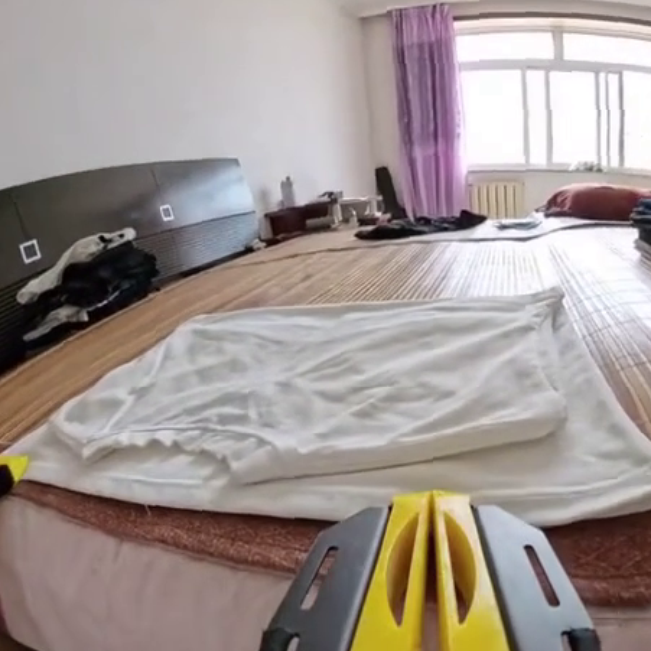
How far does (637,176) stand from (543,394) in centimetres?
545.2

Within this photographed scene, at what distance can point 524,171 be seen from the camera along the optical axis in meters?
4.664

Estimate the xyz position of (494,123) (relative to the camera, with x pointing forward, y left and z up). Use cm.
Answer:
(474.8, -192.9, 269.8)

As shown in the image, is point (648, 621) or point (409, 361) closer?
point (648, 621)

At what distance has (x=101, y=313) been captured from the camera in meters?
1.420

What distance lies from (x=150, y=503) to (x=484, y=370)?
35.4 centimetres

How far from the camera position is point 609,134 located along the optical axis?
4.161 meters

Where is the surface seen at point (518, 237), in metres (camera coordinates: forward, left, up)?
(1.280, -0.622, 0.325)

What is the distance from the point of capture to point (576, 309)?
0.538 m

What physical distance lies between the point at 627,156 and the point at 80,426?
19.240 ft

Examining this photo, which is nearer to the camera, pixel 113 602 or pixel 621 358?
pixel 113 602

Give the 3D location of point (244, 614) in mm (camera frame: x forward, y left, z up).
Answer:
(222, 64, -179)

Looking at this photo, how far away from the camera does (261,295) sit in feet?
3.456

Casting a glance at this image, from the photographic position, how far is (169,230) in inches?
96.11

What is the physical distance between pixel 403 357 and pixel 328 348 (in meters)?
0.123

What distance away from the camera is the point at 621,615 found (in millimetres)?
134

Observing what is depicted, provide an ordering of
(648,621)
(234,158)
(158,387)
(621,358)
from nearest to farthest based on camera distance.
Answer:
(648,621) < (621,358) < (158,387) < (234,158)

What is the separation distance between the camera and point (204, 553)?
27.1 cm

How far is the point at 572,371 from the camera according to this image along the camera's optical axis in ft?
1.206

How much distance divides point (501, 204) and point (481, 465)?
524.9 centimetres

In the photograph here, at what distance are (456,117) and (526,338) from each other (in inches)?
199.95

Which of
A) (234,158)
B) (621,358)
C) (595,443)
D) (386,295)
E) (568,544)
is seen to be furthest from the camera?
(234,158)

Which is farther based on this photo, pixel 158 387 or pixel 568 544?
pixel 158 387
